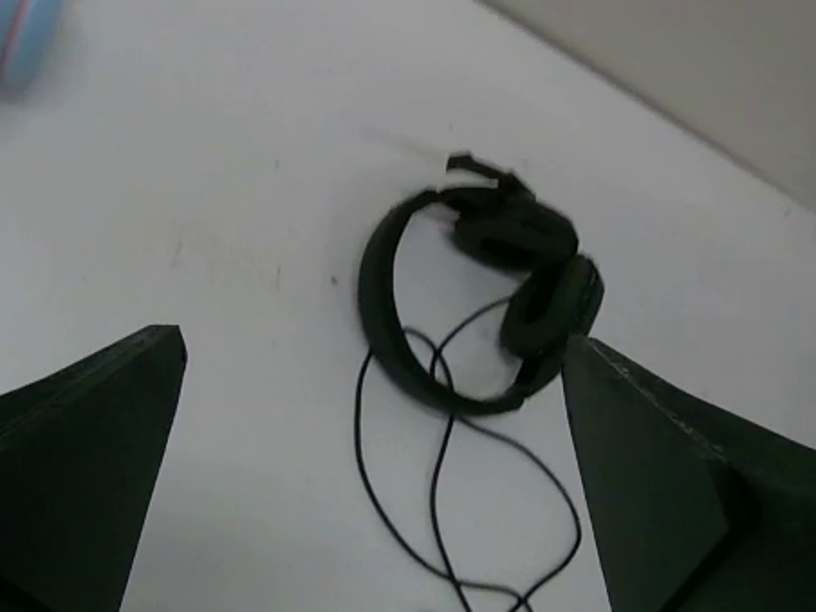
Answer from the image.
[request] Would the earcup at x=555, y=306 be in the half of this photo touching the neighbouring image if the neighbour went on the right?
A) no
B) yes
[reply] B
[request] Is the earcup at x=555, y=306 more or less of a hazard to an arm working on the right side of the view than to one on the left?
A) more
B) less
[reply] A
